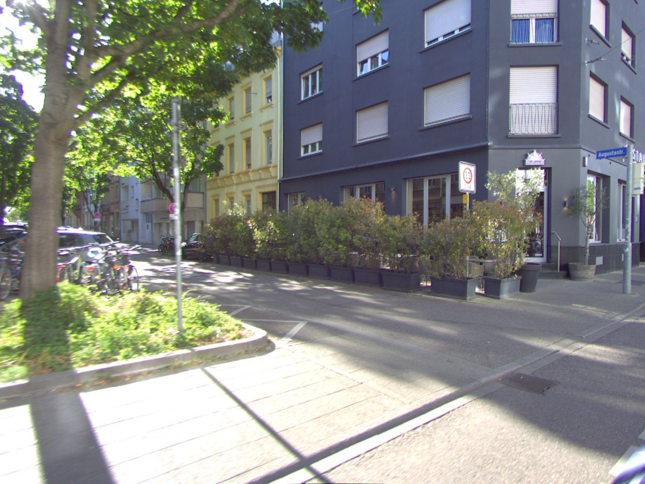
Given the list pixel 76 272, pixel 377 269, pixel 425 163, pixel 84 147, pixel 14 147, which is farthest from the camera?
pixel 14 147

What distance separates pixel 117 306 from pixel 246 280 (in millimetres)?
6434

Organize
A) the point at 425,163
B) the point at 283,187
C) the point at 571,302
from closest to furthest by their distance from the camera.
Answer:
1. the point at 571,302
2. the point at 425,163
3. the point at 283,187

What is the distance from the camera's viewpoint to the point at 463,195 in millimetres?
17408

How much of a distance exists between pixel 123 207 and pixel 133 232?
523 cm

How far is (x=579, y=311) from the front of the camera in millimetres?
7530

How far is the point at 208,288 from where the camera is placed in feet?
36.1

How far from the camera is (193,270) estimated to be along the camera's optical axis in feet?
51.4

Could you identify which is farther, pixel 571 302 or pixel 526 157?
pixel 526 157

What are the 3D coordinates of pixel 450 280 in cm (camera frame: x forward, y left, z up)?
(903, -294, -84)

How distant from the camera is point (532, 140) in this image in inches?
477

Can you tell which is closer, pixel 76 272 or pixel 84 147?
pixel 76 272

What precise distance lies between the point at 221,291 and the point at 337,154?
9715 millimetres

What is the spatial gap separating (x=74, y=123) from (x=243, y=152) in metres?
19.6

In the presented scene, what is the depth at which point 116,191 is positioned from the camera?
52614 millimetres

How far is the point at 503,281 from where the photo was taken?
29.0 feet

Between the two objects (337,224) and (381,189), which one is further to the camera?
(381,189)

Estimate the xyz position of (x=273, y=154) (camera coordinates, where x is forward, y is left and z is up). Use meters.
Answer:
(22.44, 2.74, 4.72)

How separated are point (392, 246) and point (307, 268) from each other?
388 cm

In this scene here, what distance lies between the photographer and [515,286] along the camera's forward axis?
9.19 meters

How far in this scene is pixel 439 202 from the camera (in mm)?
19714

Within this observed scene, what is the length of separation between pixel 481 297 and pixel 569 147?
6576 millimetres

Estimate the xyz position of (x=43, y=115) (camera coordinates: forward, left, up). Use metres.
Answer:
(5.68, 3.85, 1.68)
